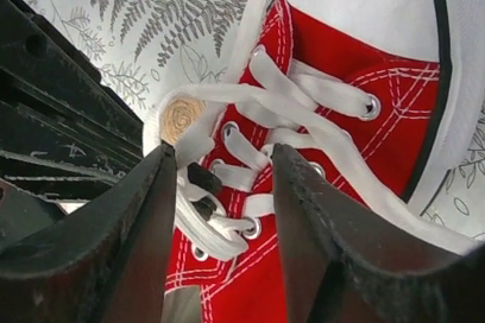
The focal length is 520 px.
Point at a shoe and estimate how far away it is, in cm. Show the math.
Pixel: (352, 83)
Edges: (144, 134), (472, 134)
Apparent size = 472 - 144 = 328 px
True size ≈ 11.5 cm
Distance = focal length · true size / apparent size = 520 · 11.5 / 328 = 18.2 cm
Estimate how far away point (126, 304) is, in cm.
8.4
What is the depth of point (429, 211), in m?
0.20
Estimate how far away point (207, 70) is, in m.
0.28
